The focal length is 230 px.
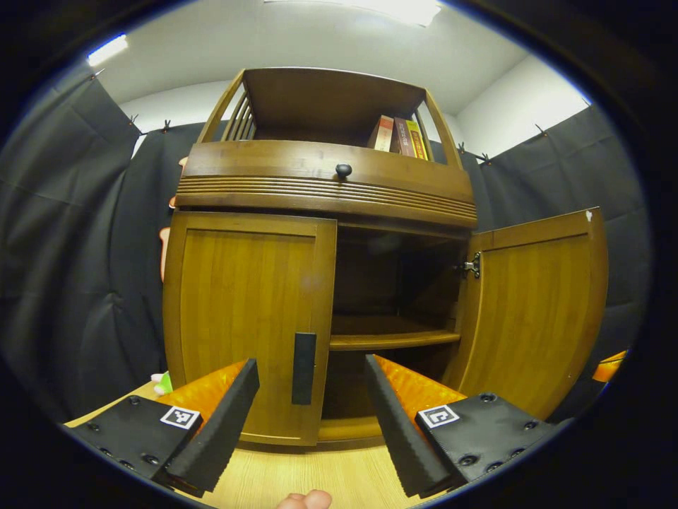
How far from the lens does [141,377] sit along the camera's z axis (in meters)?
0.611

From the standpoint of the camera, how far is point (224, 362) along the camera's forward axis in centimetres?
30.0

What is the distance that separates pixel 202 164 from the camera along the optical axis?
329mm

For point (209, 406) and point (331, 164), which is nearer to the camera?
point (209, 406)

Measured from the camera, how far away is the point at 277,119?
738 millimetres

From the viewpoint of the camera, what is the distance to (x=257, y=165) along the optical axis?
1.141 ft

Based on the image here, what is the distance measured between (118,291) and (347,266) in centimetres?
100.6

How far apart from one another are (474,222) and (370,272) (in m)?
0.387

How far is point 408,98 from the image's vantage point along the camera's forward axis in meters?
0.583

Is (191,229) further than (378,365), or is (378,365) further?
(191,229)

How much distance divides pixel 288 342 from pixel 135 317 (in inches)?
36.19

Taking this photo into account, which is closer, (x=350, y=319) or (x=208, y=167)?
(x=208, y=167)

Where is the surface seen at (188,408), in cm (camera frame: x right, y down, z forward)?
(-6.5, 8.0, 6.1)

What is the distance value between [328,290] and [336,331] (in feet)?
0.483

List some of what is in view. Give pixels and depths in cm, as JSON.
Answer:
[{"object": "wooden shoe cabinet", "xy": [325, 191], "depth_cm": 36.0}]

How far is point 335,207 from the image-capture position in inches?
14.05

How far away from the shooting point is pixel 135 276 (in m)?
0.704

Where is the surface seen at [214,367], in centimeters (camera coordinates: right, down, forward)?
(-20.4, 21.9, 29.5)
